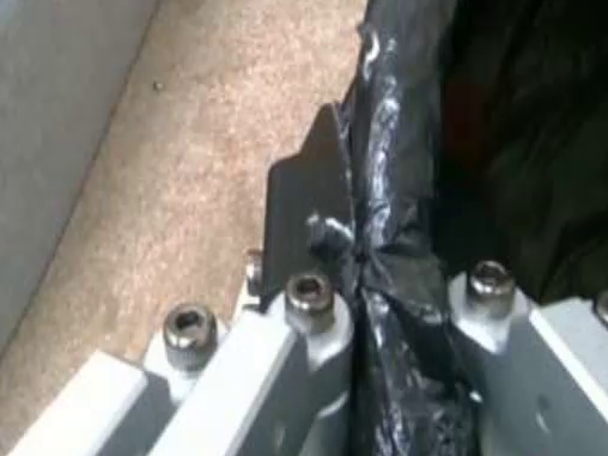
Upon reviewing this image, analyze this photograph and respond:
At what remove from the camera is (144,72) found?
0.579 m

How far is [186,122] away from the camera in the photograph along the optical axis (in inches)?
21.32

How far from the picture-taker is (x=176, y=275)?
0.473 meters

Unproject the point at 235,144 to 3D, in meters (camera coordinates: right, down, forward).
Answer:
(-0.063, -0.058, 0.525)

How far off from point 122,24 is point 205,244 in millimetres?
197

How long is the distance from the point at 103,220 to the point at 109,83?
4.12 inches

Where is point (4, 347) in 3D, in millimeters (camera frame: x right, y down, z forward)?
(-241, 72, 459)

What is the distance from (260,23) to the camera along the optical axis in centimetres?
59.2

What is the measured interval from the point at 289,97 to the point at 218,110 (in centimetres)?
6.8

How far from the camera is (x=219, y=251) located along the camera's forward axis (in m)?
0.478

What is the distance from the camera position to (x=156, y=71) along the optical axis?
0.577m

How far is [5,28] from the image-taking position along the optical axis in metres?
0.391

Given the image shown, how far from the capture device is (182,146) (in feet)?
1.741

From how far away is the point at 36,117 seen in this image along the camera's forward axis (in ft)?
1.449

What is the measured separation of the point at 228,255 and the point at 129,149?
13.9 centimetres

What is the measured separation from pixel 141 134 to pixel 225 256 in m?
0.140

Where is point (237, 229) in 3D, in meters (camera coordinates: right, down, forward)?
(-0.056, 0.000, 0.486)
